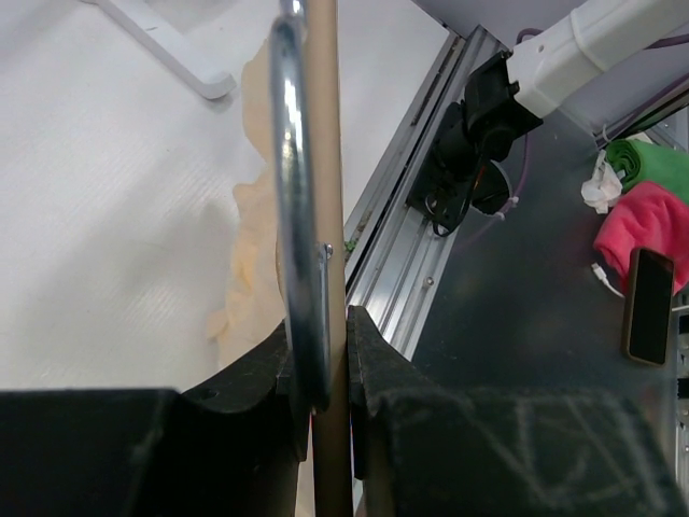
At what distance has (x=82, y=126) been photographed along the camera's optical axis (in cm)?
38.5

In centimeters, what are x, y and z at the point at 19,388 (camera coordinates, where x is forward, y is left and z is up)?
(30.6, 24.1, -9.1)

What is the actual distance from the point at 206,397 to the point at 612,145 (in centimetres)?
81.8

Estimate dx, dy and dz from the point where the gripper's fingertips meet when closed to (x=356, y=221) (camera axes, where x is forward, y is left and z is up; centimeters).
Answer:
(33.1, -1.6, 6.5)

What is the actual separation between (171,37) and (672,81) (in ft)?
2.318

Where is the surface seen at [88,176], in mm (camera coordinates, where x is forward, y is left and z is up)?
(373, 232, 79)

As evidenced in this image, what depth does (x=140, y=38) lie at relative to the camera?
0.432 m

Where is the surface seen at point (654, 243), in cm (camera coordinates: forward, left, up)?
(61.8, -45.5, 3.1)

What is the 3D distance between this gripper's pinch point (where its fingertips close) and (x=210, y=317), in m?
0.259

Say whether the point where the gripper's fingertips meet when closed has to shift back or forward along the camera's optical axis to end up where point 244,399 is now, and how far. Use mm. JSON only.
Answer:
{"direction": "back", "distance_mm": 81}

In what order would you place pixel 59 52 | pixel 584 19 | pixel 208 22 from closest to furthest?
pixel 584 19
pixel 59 52
pixel 208 22

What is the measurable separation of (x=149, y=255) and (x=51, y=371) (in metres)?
0.116

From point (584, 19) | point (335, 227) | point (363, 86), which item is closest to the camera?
point (335, 227)

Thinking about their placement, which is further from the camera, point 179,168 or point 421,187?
point 421,187

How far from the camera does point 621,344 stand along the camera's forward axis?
1.950ft

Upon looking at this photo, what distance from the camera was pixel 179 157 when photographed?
415mm

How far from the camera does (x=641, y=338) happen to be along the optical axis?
59.0cm

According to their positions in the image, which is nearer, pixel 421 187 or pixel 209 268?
pixel 209 268

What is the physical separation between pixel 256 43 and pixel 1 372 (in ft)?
1.376

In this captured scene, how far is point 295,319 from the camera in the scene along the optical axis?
0.088 m

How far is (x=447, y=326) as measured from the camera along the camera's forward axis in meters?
0.484

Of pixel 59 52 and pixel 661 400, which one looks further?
pixel 661 400

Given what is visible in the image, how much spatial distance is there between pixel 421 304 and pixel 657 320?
0.387m

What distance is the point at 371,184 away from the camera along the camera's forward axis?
1.660 ft

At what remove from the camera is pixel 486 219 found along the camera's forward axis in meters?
0.565

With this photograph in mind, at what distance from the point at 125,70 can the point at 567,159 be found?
2.111 ft

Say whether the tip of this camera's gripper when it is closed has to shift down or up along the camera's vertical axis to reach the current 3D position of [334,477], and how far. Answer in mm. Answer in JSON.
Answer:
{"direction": "down", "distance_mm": 33}
